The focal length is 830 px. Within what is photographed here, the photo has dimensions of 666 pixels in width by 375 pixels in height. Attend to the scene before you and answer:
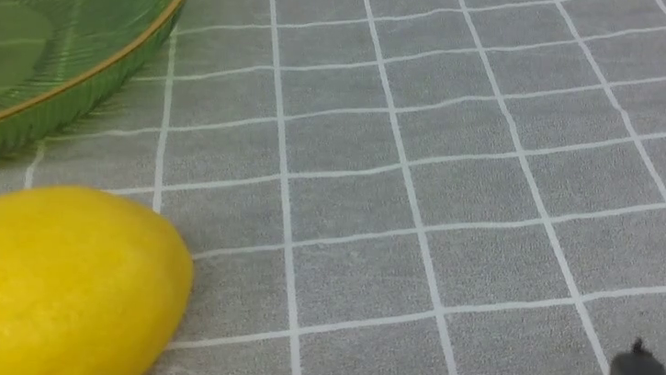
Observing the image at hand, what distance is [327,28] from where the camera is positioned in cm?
41.3

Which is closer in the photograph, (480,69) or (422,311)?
(422,311)

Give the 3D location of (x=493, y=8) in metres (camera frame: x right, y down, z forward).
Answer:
(0.082, -0.091, 0.422)

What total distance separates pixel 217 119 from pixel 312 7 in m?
0.101

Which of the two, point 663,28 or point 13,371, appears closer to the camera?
point 13,371

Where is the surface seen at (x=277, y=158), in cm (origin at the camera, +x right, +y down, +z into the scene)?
(-2.2, -1.2, 33.8)

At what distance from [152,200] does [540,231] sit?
14.6cm

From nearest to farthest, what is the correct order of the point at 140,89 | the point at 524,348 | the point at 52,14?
the point at 524,348, the point at 140,89, the point at 52,14

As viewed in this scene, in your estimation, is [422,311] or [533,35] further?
[533,35]

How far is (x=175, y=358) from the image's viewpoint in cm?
26.5

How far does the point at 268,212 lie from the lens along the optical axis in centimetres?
31.4

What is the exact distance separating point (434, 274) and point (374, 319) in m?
0.029

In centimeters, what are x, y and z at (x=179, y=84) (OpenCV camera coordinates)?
(-6.8, -4.6, 38.1)

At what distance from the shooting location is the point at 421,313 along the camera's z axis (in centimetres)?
27.3

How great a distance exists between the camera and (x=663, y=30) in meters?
0.400

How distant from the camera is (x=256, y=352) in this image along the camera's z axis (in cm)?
26.5

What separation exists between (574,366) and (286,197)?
0.126 meters

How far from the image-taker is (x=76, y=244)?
0.768 feet

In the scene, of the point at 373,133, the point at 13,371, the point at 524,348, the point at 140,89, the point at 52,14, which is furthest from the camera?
the point at 52,14

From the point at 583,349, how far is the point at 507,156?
0.099m

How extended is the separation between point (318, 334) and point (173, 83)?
16.2 cm

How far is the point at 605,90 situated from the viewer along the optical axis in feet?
1.196

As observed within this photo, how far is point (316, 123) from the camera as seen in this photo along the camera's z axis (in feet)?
1.164
